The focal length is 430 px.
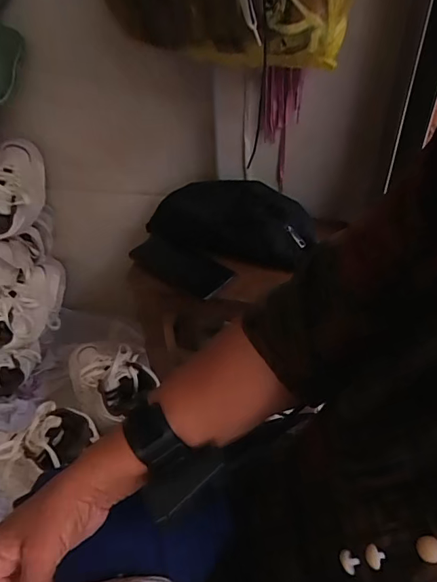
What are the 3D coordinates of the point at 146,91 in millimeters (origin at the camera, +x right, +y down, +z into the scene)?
(-125, -348, 756)

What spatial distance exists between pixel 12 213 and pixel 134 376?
1.180ft

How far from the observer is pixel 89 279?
110.1cm

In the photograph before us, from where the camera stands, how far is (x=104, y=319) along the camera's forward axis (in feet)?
3.899

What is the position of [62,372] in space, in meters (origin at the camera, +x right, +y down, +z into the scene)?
(-0.360, 0.187, 1.002)

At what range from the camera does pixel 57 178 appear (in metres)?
0.919

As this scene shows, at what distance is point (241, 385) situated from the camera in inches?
14.15

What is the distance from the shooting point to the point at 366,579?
0.221 m

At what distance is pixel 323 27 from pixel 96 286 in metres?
0.823

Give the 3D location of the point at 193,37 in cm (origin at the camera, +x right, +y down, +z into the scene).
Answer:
(-2.9, -29.9, 51.3)

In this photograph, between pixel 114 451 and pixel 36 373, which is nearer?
pixel 114 451

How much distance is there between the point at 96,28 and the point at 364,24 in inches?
13.63

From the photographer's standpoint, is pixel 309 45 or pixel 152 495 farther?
pixel 309 45

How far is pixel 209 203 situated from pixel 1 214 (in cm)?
37.4

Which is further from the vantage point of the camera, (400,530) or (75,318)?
(75,318)

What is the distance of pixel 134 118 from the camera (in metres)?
0.842

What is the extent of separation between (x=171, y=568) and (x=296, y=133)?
592 millimetres

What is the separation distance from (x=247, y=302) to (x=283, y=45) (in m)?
0.327

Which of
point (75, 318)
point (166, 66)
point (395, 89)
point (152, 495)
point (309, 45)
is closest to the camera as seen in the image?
point (152, 495)

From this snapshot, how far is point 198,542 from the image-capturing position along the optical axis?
381 millimetres

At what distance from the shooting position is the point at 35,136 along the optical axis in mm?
832

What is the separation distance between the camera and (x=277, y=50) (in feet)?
1.626

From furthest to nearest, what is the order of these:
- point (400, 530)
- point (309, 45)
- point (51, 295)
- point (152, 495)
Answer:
point (51, 295)
point (309, 45)
point (152, 495)
point (400, 530)
